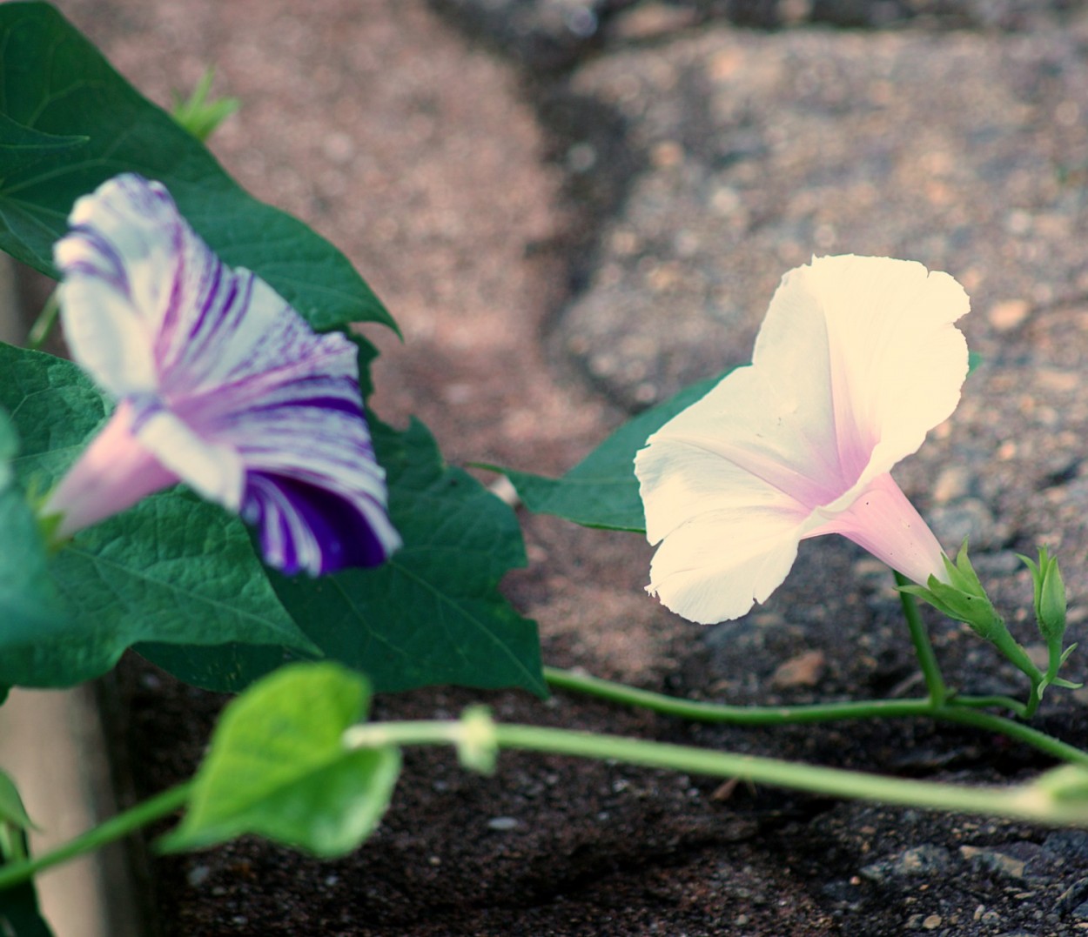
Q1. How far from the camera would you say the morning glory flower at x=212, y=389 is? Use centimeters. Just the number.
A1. 22.6

